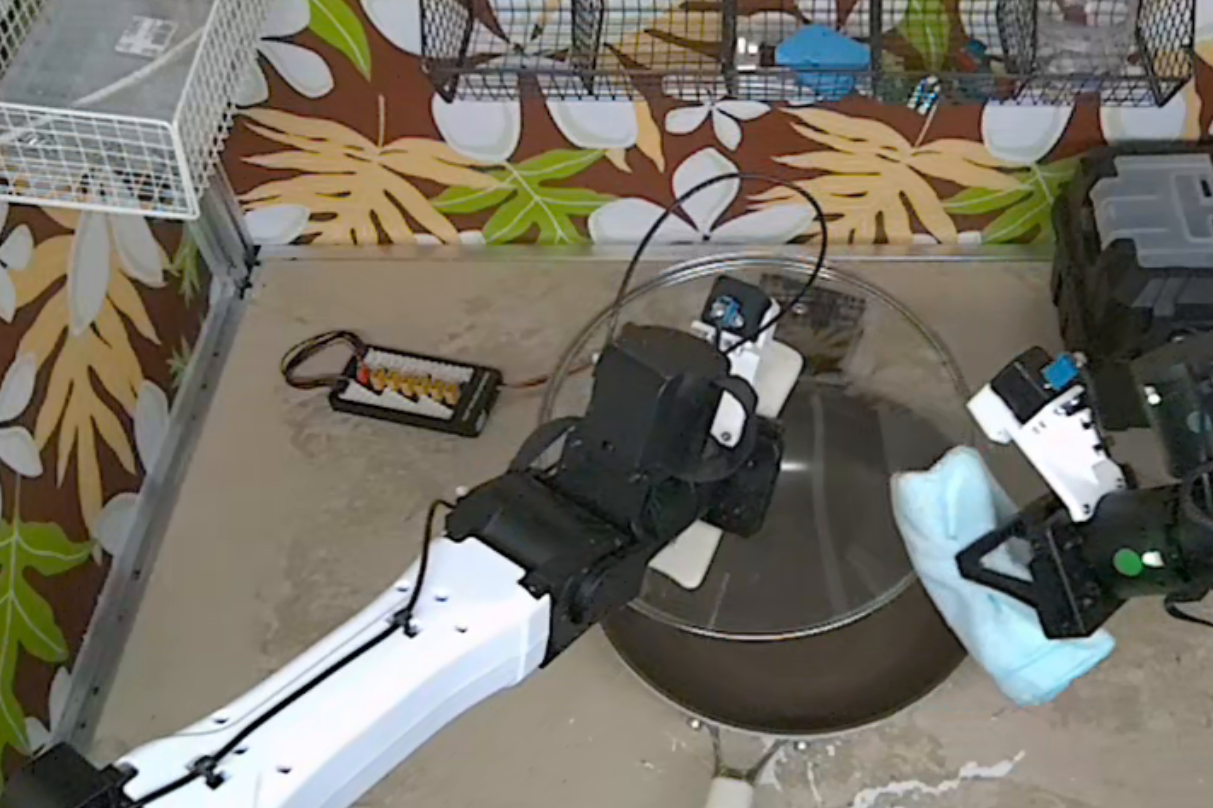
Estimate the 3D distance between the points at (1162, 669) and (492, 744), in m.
0.509
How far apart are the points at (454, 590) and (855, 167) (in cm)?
74.7
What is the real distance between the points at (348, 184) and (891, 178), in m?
0.526
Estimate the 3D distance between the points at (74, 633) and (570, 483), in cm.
60.3
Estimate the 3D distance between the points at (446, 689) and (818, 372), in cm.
64.2
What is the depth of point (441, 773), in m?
0.905
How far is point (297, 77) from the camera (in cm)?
110.9
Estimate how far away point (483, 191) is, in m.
1.226
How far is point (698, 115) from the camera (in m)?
1.149
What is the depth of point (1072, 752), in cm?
91.8
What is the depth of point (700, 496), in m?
0.693
